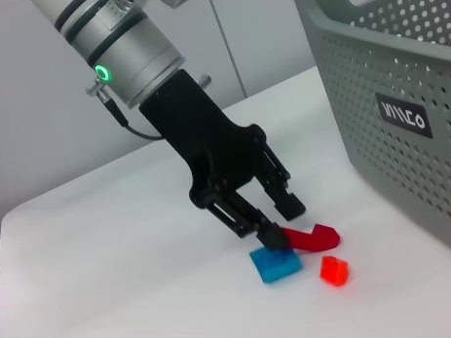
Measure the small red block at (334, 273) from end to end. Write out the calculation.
Actual size: about 1.9 cm
Endpoints: (334, 257), (334, 284)
Apparent size = 284 - 257 = 27 px
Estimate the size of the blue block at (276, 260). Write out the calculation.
Actual size: about 3.2 cm
Endpoints: (257, 269), (295, 252)
Apparent size = sqrt((295 - 257)^2 + (269 - 252)^2) = 42 px
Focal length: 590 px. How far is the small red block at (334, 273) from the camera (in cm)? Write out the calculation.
Distance = focal length * actual size / apparent size = 590 * 1.9 / 27 = 41.5 cm
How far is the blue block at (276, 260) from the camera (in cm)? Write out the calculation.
Distance = focal length * actual size / apparent size = 590 * 3.2 / 42 = 45.0 cm
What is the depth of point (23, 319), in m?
0.527
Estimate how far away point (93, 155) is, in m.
0.817
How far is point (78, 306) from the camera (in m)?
0.516
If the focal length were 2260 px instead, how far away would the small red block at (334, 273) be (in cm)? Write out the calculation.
Distance = focal length * actual size / apparent size = 2260 * 1.9 / 27 = 159.0 cm
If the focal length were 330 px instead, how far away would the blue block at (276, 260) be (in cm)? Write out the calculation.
Distance = focal length * actual size / apparent size = 330 * 3.2 / 42 = 25.1 cm
